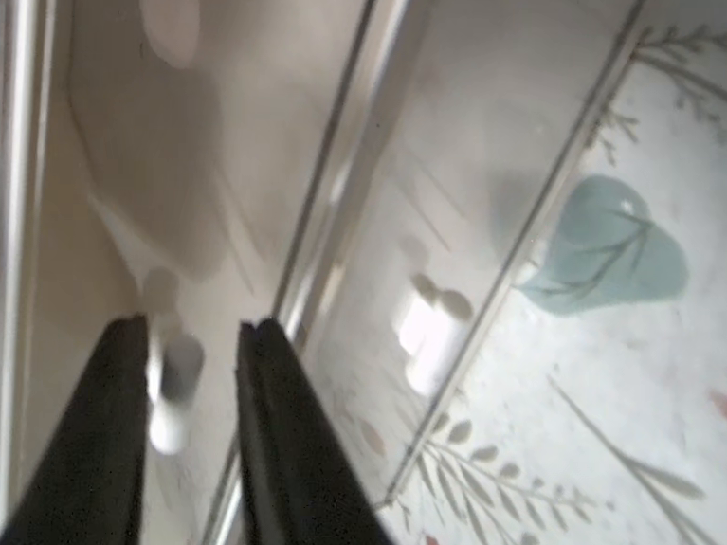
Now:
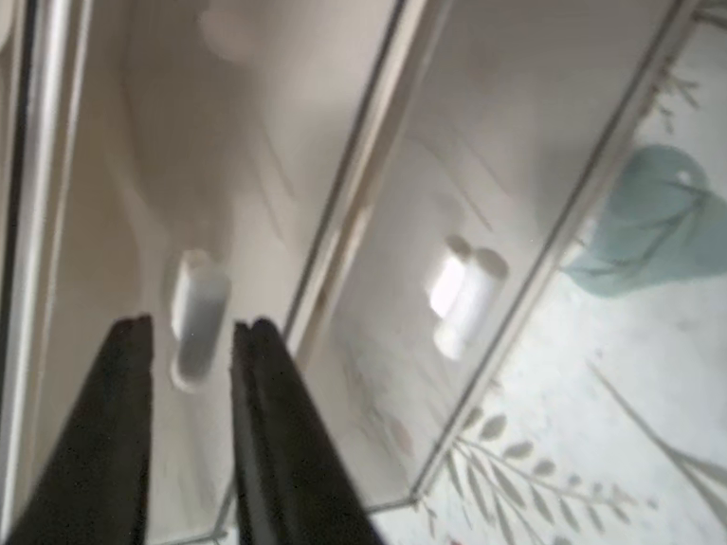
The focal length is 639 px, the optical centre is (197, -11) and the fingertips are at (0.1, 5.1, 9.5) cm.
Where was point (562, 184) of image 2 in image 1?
[516, 212]
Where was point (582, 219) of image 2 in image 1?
[535, 242]
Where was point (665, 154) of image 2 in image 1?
[609, 185]
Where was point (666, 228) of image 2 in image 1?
[613, 254]
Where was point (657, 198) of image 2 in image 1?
[603, 225]
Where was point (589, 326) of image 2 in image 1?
[545, 341]
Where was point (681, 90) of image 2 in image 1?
[621, 125]
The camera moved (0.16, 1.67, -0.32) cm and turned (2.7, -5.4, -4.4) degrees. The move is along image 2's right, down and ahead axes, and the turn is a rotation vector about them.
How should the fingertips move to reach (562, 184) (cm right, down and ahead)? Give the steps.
Match in image 1: (516, 212)
Lens distortion: small
Corrected for the turn = (516, 212) rotated by (-2.7, 5.4, 4.4) degrees = (581, 288)
Disparity in y = 288 - 184 = 104 px
Pixels from centre = 288 - (-11) = 299 px
Depth = (focal length * move down - pixels from centre * move ahead) / disparity = (639 * 1.67 - 299 * (-0.32)) / 104 = (1067.13 - (-95.68)) / 104 = 1162.81 / 104 = 11.2 cm
Right of the camera: about 6.4 cm
Down from the camera: about 3.2 cm
Offset = (right, down, depth) - fingertips = (6.4, 3.2, 11.2) - (0.1, 5.1, 9.5) = (6.3, -1.9, 1.7) cm
If I closed now, would that point be between the fingertips? no
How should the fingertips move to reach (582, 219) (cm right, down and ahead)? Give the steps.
Match in image 1: (535, 242)
Lens distortion: small
Corrected for the turn = (535, 242) rotated by (-2.7, 5.4, 4.4) degrees = (601, 323)
Disparity in y = 323 - 219 = 104 px
Pixels from centre = 323 - (-11) = 334 px
Depth = (focal length * move down - pixels from centre * move ahead) / disparity = (639 * 1.67 - 334 * (-0.32)) / 104 = (1067.13 - (-106.88)) / 104 = 1174.01 / 104 = 11.3 cm
Right of the camera: about 6.9 cm
Down from the camera: about 3.8 cm
Offset = (right, down, depth) - fingertips = (6.9, 3.8, 11.3) - (0.1, 5.1, 9.5) = (6.8, -1.3, 1.8) cm
If I closed now, would that point be between the fingertips? no
